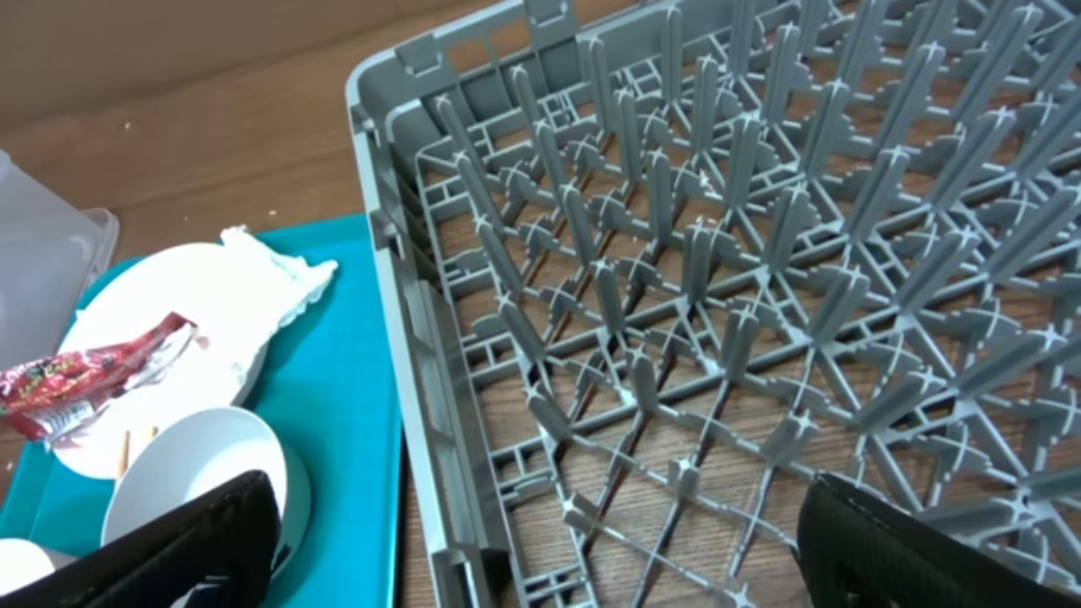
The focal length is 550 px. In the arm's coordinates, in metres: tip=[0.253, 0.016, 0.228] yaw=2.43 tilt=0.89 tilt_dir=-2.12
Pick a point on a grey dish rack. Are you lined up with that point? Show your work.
Grey dish rack: pixel (722, 201)
Where the gripper would land if lowered vertically: (622, 544)
Offset right in the image ≈ 0.081 m
Offset up in the image ≈ 0.210 m
Image right, in the arm's axes = (cos(yaw), sin(yaw)) = (cos(2.43), sin(2.43)) = (-0.757, 0.653)
Image up, in the arm's axes = (-sin(yaw), cos(yaw)) = (-0.653, -0.757)
Move = offset right × image right + offset up × image up = 0.081 × (-0.757, 0.653) + 0.210 × (-0.653, -0.757) = (-0.198, -0.106) m
Target = tip + move = (0.253, 0.016) + (-0.198, -0.106) = (0.055, -0.090) m
Length of the move = √((-0.198)² + (-0.106)²) = 0.225 m
Lined up (within 0.02 m)? 0.225 ≥ 0.02, so no
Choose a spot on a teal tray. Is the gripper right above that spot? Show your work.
Teal tray: pixel (325, 396)
Where the gripper would land if lowered vertically: (622, 544)
Offset right in the image ≈ -0.201 m
Offset up in the image ≈ 0.096 m
Image right, in the arm's axes = (cos(yaw), sin(yaw)) = (cos(2.43), sin(2.43)) = (-0.757, 0.653)
Image up, in the arm's axes = (-sin(yaw), cos(yaw)) = (-0.653, -0.757)
Move = offset right × image right + offset up × image up = -0.201 × (-0.757, 0.653) + 0.096 × (-0.653, -0.757) = (0.089, -0.204) m
Target = tip + move = (0.253, 0.016) + (0.089, -0.204) = (0.342, -0.188) m
Length of the move = √(0.089² + (-0.204)²) = 0.223 m
Lined up (within 0.02 m)? 0.223 ≥ 0.02, so no
